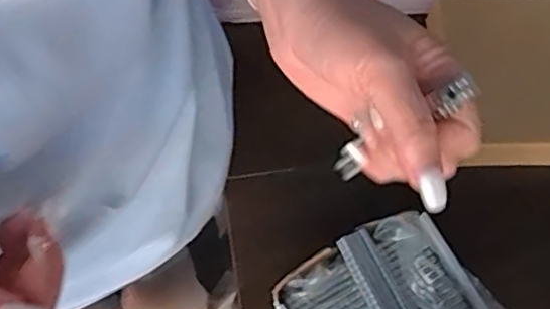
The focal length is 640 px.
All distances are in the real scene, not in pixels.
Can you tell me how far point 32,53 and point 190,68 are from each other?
0.378 feet

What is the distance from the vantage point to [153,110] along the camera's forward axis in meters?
0.340

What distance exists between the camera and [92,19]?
271mm

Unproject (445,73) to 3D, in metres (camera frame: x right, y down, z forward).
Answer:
(0.074, -0.035, 0.274)

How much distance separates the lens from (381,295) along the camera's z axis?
0.397 metres

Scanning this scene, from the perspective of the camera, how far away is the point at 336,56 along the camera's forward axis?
0.271 metres

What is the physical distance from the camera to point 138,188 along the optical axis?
353 millimetres

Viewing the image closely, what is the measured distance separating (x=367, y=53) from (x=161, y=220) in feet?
0.616

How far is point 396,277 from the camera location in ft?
1.329

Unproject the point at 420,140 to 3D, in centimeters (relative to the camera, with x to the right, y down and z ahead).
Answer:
(5.8, -0.5, 25.4)

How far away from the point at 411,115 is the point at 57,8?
14.4 cm

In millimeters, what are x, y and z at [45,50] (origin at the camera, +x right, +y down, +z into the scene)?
(-91, -41, 256)

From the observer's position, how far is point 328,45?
0.897ft

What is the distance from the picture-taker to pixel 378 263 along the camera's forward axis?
1.334ft

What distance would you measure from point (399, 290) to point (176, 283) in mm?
231

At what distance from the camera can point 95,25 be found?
275mm
